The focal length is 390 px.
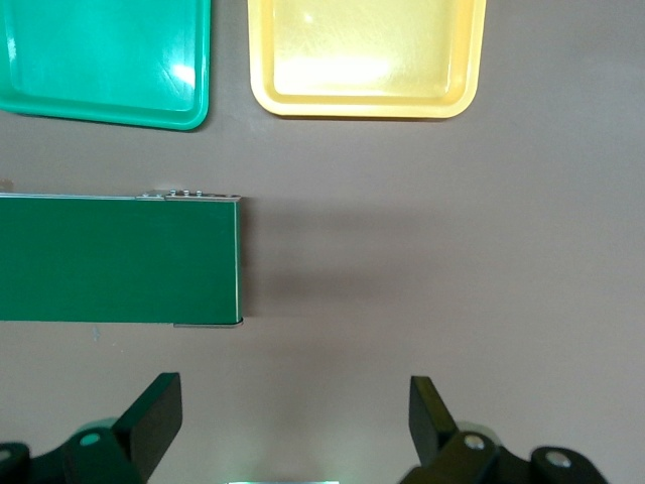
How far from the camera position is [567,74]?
1.571 feet

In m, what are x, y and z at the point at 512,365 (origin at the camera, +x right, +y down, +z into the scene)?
(0.282, 0.183, 0.582)

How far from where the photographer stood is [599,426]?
0.617 m

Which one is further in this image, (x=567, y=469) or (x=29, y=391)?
(x=29, y=391)

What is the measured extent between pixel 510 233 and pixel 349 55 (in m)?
0.314

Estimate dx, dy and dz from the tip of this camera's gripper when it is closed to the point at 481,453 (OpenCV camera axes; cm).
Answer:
(5.1, -0.6, -6.4)

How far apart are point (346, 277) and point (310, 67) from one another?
27.2 cm

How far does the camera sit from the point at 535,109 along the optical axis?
1.603 ft

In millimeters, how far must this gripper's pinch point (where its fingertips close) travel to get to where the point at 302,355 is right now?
415

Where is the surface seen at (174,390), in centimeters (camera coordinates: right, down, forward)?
(-5.6, 5.5, 14.4)

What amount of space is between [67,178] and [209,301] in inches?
9.51

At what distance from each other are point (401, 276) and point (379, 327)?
0.265ft

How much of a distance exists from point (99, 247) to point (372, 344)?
1.233 feet

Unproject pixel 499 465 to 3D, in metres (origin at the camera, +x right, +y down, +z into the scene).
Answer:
(0.044, 0.056, 0.098)

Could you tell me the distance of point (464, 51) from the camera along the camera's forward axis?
45.5 cm

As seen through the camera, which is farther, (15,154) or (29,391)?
(29,391)

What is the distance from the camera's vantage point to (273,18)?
1.476 ft

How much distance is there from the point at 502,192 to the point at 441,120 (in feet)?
0.414

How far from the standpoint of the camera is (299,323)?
1.809ft

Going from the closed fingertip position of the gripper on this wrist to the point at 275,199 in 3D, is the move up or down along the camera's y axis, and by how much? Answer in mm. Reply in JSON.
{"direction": "up", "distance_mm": 117}

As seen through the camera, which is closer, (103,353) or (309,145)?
(309,145)

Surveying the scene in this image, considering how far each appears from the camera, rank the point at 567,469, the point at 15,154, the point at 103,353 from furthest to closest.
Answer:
the point at 103,353
the point at 15,154
the point at 567,469

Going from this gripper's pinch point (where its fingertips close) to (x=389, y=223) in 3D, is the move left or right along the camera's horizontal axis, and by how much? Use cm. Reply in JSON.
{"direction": "right", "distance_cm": 9.6}

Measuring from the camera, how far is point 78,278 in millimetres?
446

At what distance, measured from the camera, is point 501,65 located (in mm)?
473

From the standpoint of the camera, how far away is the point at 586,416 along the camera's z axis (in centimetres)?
61.2

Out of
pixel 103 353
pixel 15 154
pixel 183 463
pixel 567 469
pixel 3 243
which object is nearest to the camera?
pixel 567 469
